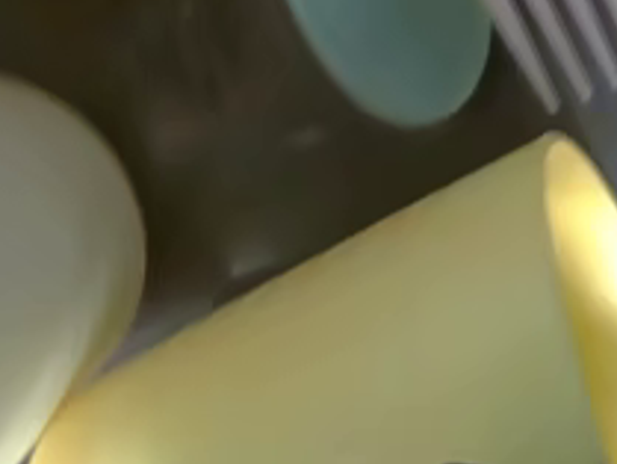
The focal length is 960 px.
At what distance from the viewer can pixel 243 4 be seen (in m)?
0.170

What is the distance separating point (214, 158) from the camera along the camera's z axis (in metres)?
0.177

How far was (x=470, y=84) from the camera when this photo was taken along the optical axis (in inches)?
6.06

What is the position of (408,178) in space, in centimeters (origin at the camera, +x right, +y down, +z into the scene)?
(1.8, -0.9, 16.8)

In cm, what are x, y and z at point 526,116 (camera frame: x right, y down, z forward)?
(3.7, -2.0, 16.0)

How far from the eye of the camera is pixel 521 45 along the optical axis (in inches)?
6.10

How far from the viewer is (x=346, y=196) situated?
171mm

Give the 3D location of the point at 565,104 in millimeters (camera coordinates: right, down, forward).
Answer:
(43, -22, 158)

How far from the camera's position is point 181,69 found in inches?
6.91

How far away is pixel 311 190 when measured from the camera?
173 mm

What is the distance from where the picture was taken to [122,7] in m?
0.176

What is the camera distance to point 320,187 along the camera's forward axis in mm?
172
